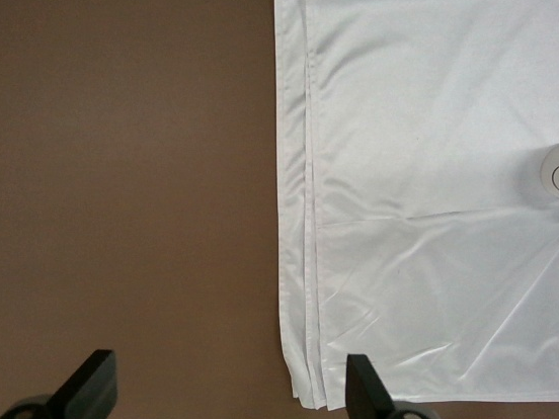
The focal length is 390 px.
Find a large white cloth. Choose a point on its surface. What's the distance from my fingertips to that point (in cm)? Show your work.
Where the fingertips would meet: pixel (231, 372), depth ≈ 16.4 cm
Large white cloth: pixel (427, 95), depth ≈ 58.3 cm
Forward = object depth - fingertip depth = 58.3 - 16.4 = 41.9 cm
Right of the fingertips ≈ 26.6 cm
Down from the fingertips ≈ -25.4 cm
Distance = √(forward² + right² + down²) = √(41.9² + 26.6² + (-25.4)²) = 55.8 cm
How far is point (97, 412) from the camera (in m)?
0.136
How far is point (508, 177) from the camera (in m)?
0.606
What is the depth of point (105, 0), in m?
0.557
